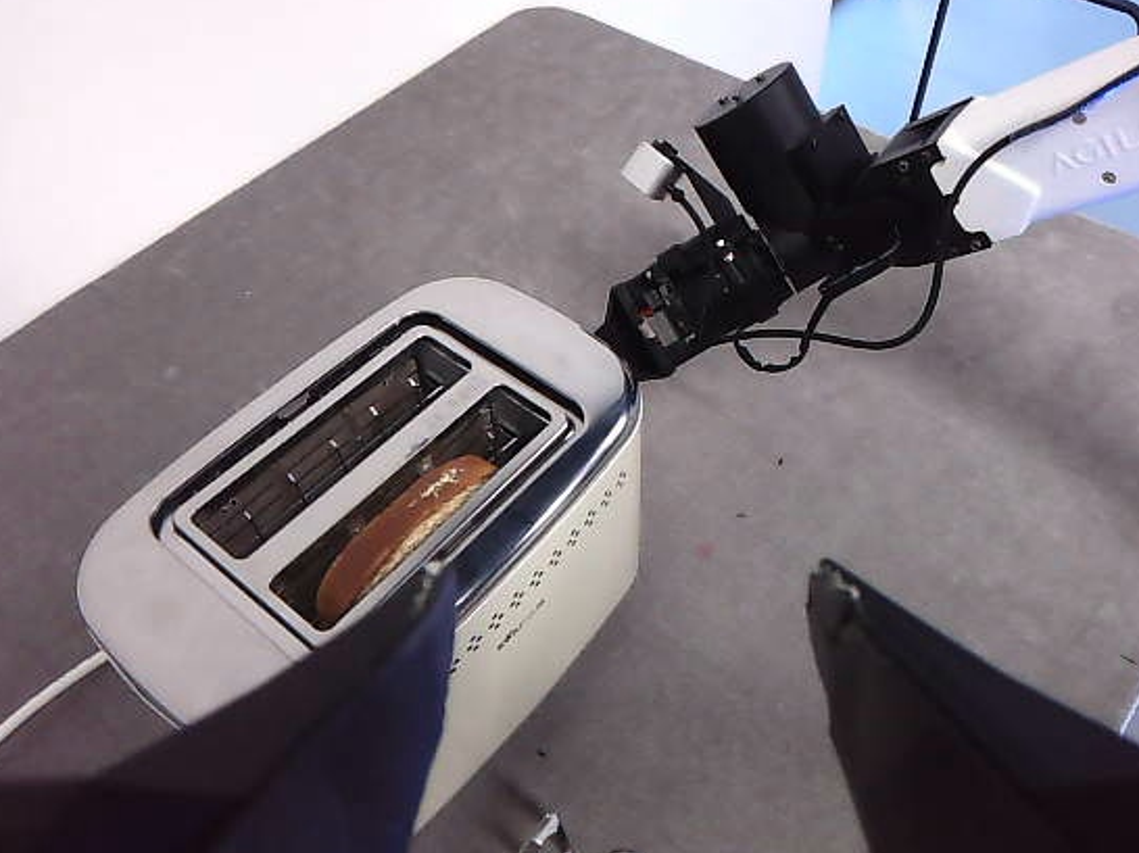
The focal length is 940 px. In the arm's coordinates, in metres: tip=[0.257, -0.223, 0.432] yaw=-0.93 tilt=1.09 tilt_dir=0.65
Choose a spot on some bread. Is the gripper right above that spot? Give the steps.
Bread: at (445, 486)
Going straight down, the gripper lands: below the picture
Gap right in the picture ≈ -0.093 m
Gap up in the picture ≈ 0.198 m
Picture right, in the arm's axes = (cos(yaw), sin(yaw)) = (cos(-0.93), sin(-0.93)) = (0.598, -0.802)
Picture up, in the arm's axes = (-sin(yaw), cos(yaw)) = (0.802, 0.598)
Move = gap right × picture right + gap up × picture up = -0.093 × (0.598, -0.802) + 0.198 × (0.802, 0.598) = (0.103, 0.193) m
Target = tip + move = (0.257, -0.223) + (0.103, 0.193) = (0.360, -0.030) m
Distance to move = √(0.103² + 0.193²) = 0.219 m
Lined up (within 0.02 m)? 0.219 ≥ 0.02, so no
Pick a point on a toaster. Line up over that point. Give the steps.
Toaster: at (199, 574)
Going straight down, the gripper lands: below the picture
Gap right in the picture ≈ -0.190 m
Gap up in the picture ≈ 0.154 m
Picture right, in the arm's axes = (cos(yaw), sin(yaw)) = (cos(-0.93), sin(-0.93)) = (0.598, -0.802)
Picture up, in the arm's axes = (-sin(yaw), cos(yaw)) = (0.802, 0.598)
Move = gap right × picture right + gap up × picture up = -0.190 × (0.598, -0.802) + 0.154 × (0.802, 0.598) = (0.010, 0.244) m
Target = tip + move = (0.257, -0.223) + (0.010, 0.244) = (0.267, 0.021) m
Distance to move = √(0.010² + 0.244²) = 0.244 m
Lined up before moving (within 0.02 m)? 0.244 ≥ 0.02, so no
